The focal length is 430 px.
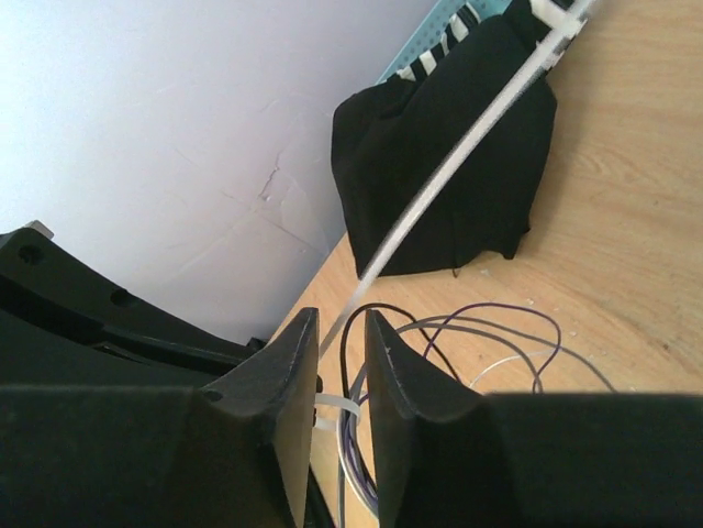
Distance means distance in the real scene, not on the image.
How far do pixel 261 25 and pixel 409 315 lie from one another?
17.47 inches

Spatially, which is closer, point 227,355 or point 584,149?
point 227,355

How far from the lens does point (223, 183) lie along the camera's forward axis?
0.668 m

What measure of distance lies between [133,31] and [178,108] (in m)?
0.102

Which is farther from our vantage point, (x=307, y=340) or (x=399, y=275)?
(x=399, y=275)

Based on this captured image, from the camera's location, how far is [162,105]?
1.923ft

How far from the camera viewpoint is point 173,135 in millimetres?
609

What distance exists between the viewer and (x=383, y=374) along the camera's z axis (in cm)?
9.9

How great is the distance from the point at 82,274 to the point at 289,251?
2.006ft

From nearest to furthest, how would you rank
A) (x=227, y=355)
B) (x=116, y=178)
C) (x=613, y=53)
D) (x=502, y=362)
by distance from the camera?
1. (x=227, y=355)
2. (x=502, y=362)
3. (x=613, y=53)
4. (x=116, y=178)

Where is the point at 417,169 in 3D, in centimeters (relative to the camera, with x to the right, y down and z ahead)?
(7.5, -11.3, 50.4)

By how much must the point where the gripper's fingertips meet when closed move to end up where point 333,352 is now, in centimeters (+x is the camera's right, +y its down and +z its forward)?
(-2.3, 10.1, 45.3)

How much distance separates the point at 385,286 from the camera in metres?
0.579

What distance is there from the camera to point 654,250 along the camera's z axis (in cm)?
34.6

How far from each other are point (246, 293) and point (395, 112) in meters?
0.425

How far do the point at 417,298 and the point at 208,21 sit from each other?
0.455 metres

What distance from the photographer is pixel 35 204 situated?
579 mm

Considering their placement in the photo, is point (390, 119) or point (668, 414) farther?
point (390, 119)

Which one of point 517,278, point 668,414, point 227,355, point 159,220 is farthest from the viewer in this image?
point 159,220

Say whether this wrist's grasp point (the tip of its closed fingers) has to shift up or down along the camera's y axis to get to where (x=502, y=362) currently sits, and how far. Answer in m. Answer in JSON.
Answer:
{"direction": "down", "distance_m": 0.072}

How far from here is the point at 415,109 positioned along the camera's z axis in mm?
481

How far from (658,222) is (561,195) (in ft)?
0.322

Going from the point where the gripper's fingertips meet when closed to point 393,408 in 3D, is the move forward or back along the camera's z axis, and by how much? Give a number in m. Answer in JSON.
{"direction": "back", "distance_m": 0.069}

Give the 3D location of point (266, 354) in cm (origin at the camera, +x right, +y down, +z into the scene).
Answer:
(-2.0, 2.0, 9.9)

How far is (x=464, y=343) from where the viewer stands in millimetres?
444

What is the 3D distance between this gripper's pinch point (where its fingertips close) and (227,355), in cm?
4.7

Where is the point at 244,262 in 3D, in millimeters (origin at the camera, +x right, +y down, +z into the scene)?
(-189, -7, 744)
